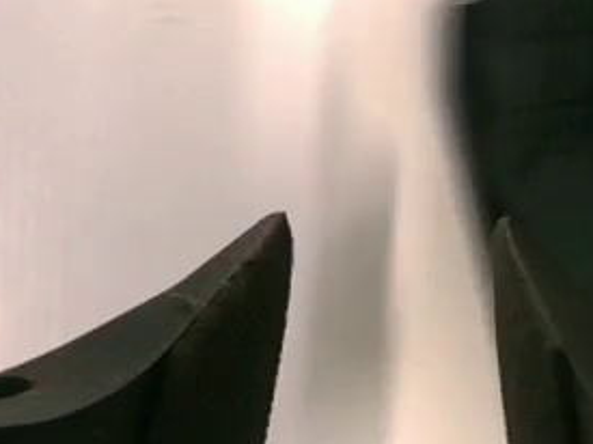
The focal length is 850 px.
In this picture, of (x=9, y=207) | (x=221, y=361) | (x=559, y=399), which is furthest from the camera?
(x=9, y=207)

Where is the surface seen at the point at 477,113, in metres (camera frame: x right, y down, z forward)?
(0.043, -0.026, 0.197)

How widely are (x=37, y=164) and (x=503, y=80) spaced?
4.21 inches

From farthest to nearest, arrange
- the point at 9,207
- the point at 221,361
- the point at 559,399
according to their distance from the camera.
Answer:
the point at 9,207
the point at 221,361
the point at 559,399

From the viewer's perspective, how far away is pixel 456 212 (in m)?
0.216

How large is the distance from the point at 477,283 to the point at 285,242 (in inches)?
2.39

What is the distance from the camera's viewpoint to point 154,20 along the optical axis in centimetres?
19.1

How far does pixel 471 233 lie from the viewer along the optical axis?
0.218 metres

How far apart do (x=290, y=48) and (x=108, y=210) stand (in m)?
0.056

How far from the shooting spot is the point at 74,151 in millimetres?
200

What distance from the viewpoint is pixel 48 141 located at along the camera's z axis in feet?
0.651

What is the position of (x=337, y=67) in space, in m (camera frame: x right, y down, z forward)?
(0.010, -0.036, 0.199)

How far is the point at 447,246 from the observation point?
0.219 metres

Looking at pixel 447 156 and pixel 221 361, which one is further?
pixel 447 156

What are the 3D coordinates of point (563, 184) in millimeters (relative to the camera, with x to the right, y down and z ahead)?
(63, -9, 193)

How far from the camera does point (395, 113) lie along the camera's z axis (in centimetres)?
20.4

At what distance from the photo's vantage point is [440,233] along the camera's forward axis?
8.55 inches

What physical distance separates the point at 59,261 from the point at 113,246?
13mm

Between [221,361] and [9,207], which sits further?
[9,207]

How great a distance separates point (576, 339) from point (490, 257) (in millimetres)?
120

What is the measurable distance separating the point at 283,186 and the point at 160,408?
0.125 m

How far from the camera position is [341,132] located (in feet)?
0.671
